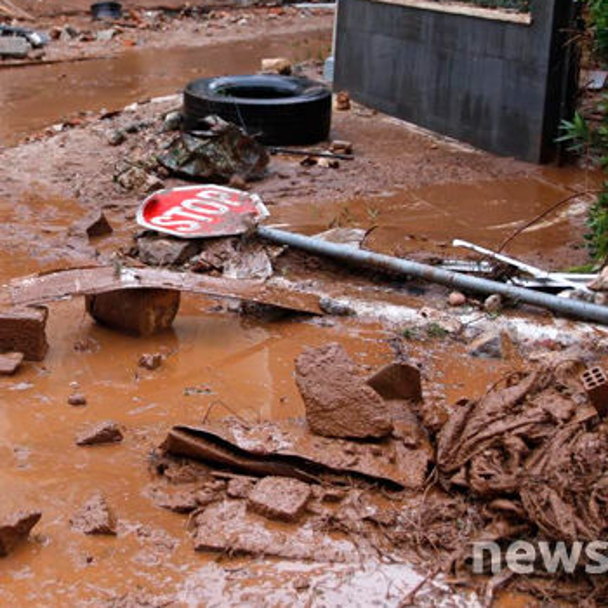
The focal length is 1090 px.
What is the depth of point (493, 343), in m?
4.863
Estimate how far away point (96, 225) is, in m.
6.484
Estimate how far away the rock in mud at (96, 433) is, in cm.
397.4
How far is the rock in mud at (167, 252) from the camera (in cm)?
597.7
